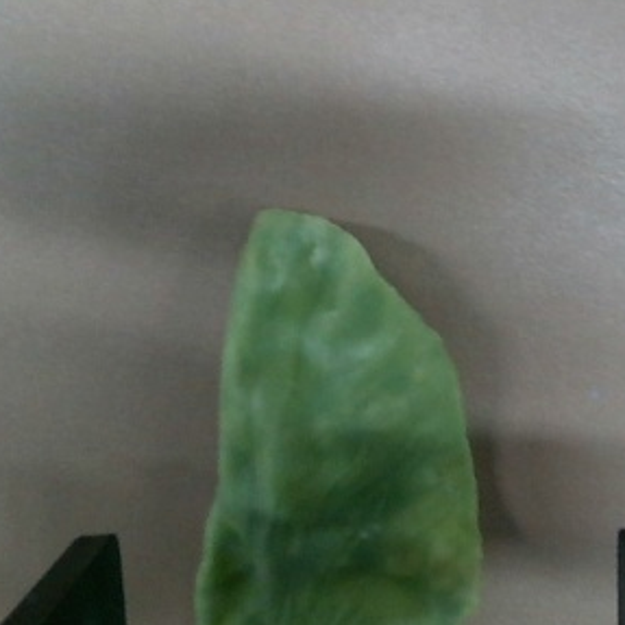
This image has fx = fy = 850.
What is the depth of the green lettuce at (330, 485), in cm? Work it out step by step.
Physical span ≈ 5.2 cm
Edge pixels: (219, 480), (476, 492)
Span in pixels = sqrt((476 - 219)^2 + (492 - 480)^2) = 257 px
Distance = focal length * physical span / span in pixels = 850 * 5.2 / 257 = 17.2 cm
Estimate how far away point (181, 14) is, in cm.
17.4
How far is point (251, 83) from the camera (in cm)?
17.5
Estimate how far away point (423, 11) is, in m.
0.17
